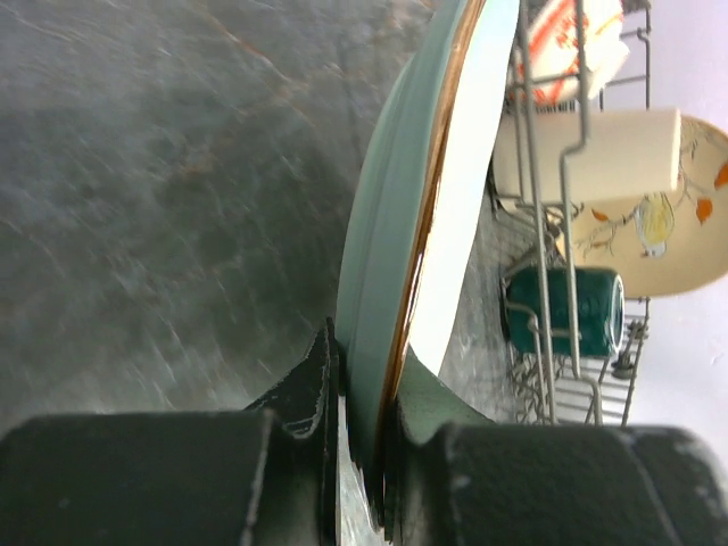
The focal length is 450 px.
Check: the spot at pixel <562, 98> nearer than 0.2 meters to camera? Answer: No.
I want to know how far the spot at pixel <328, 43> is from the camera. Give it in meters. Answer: The spot at pixel <328, 43> sits about 0.218 meters away.
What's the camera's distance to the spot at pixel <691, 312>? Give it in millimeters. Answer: Roughly 729 millimeters.
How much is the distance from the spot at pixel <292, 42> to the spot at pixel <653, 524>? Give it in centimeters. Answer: Approximately 21.4 centimeters.
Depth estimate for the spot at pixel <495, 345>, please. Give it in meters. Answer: About 0.414 meters.
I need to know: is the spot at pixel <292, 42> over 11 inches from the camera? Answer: No.
